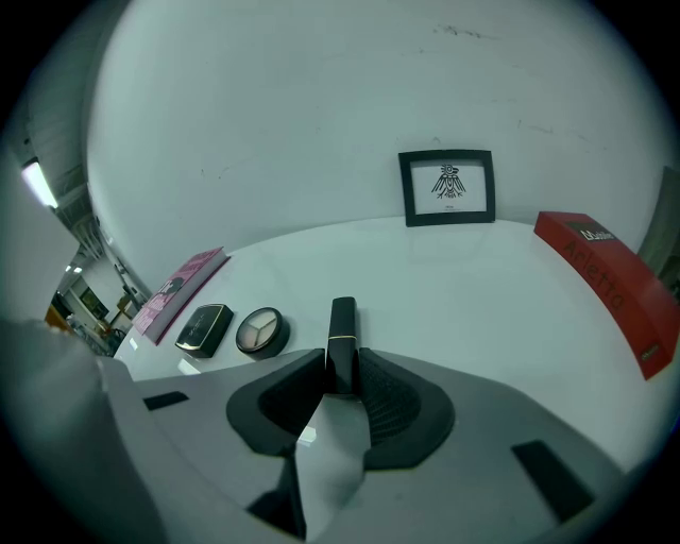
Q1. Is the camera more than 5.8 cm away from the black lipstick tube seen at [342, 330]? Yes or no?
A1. yes

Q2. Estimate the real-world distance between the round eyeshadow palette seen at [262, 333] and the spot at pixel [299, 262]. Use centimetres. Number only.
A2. 12.7

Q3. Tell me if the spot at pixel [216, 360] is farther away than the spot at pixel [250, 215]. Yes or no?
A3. no

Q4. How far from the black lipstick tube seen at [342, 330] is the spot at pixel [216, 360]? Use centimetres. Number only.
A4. 14.0

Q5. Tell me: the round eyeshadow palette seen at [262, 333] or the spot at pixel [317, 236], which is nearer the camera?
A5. round eyeshadow palette seen at [262, 333]

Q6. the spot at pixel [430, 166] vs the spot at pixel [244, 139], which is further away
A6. spot at pixel [244, 139]

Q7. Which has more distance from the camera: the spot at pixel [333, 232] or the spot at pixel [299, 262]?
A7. spot at pixel [333, 232]

